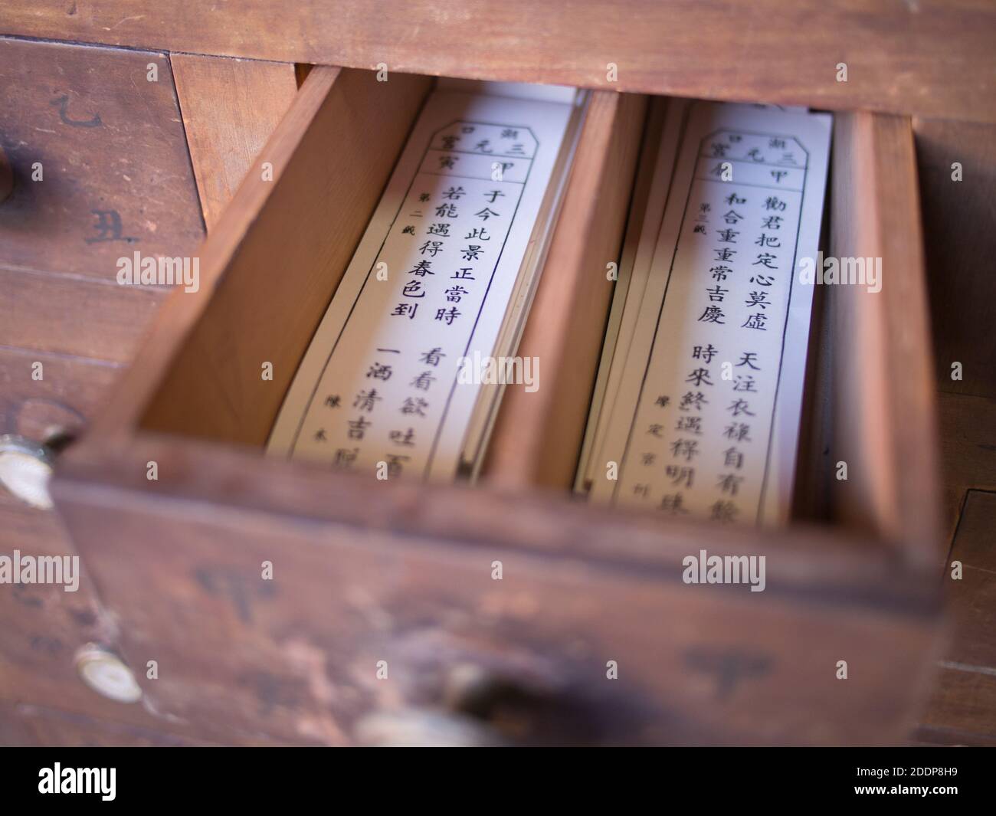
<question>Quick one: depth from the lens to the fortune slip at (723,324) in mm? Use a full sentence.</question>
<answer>The fortune slip at (723,324) has a depth from the camera of 483 millimetres.</answer>
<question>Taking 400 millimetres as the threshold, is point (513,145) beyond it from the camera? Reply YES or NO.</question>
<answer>YES</answer>
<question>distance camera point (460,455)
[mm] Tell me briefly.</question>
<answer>Point (460,455) lies at roughly 436 millimetres from the camera.</answer>
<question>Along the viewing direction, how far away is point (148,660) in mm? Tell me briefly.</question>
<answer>The image puts point (148,660) at a depth of 420 millimetres.</answer>
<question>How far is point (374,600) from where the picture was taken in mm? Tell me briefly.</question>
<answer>In camera coordinates, point (374,600) has a depth of 374 millimetres.</answer>
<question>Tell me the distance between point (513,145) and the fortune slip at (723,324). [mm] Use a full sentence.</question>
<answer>The actual distance between point (513,145) and the fortune slip at (723,324) is close to 116 millimetres.</answer>
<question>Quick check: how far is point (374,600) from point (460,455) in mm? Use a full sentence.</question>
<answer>Taking depth into account, point (374,600) and point (460,455) are 75 millimetres apart.</answer>
